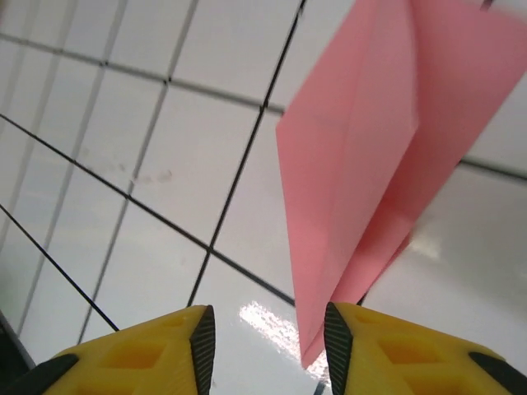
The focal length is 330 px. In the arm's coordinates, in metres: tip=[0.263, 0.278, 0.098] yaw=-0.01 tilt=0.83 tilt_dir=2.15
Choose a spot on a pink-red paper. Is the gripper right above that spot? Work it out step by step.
Pink-red paper: pixel (412, 76)
Where the gripper would land: (358, 295)
Offset right in the image ≈ 0.038 m
Offset up in the image ≈ 0.106 m
Image right, in the arm's axes = (cos(yaw), sin(yaw)) = (cos(-0.01), sin(-0.01)) = (1.000, -0.010)
Image up, in the arm's axes = (-sin(yaw), cos(yaw)) = (0.010, 1.000)
Move = offset right × image right + offset up × image up = 0.038 × (1.000, -0.010) + 0.106 × (0.010, 1.000) = (0.039, 0.106) m
Goal = tip + move = (0.263, 0.278) + (0.039, 0.106) = (0.302, 0.384) m
Distance to move = √(0.039² + 0.106²) = 0.113 m
Lined up (within 0.02 m)? 0.113 ≥ 0.02, so no
